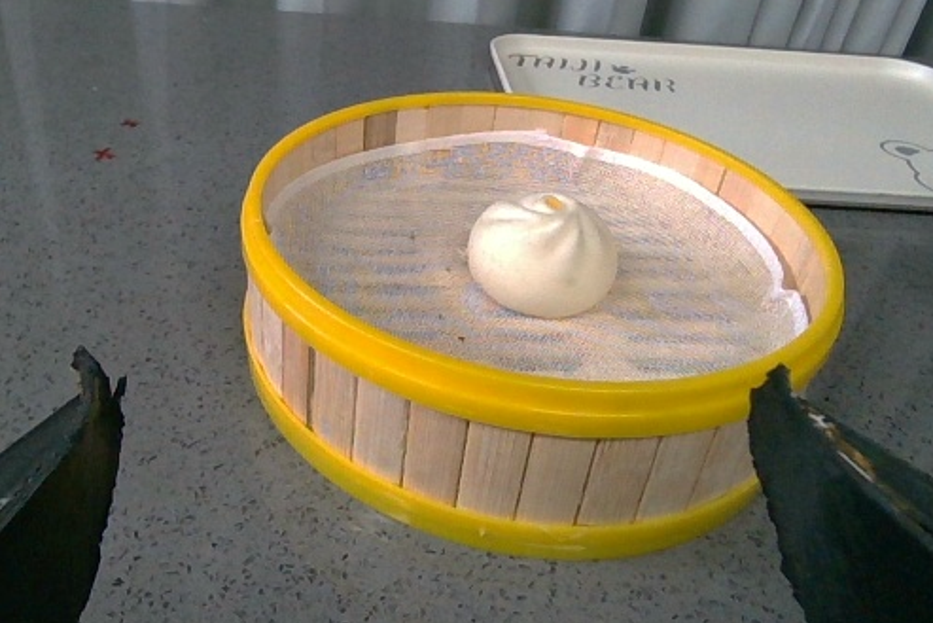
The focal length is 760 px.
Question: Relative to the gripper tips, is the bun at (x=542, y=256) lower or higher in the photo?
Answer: Higher.

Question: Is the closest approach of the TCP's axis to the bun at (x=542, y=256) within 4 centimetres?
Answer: No.

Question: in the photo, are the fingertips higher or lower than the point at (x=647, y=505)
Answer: Higher.

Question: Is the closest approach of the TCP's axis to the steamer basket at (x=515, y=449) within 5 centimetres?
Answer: No.

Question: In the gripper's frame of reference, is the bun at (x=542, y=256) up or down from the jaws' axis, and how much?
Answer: Down 7.1 centimetres.

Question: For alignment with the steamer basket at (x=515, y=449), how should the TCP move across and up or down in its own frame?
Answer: Right 3.4 centimetres, down 8.3 centimetres.

